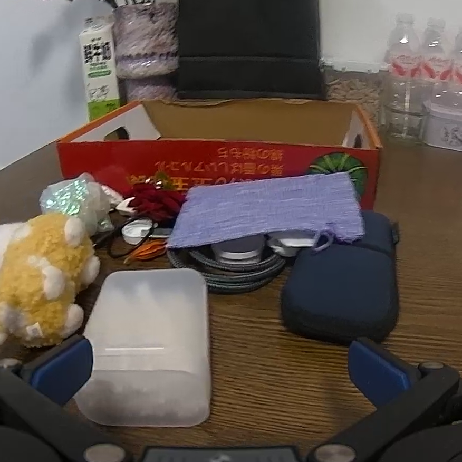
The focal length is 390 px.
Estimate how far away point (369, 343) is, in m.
0.12
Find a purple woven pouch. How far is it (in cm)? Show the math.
Location: (319, 202)
Opposite edges: (179, 213), (359, 206)
Span in pixels = √((359 - 179)² + (213 - 206)²) = 180 px
Actual span ≈ 14.1 cm
Depth = focal length · actual span / span in pixels = 390 · 14.1 / 180 = 30.6 cm
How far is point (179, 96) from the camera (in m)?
0.69
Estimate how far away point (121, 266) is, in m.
0.31
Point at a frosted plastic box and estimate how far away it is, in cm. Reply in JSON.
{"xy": [148, 321], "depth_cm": 19.2}
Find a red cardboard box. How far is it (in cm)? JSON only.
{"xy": [184, 145], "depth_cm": 35.7}
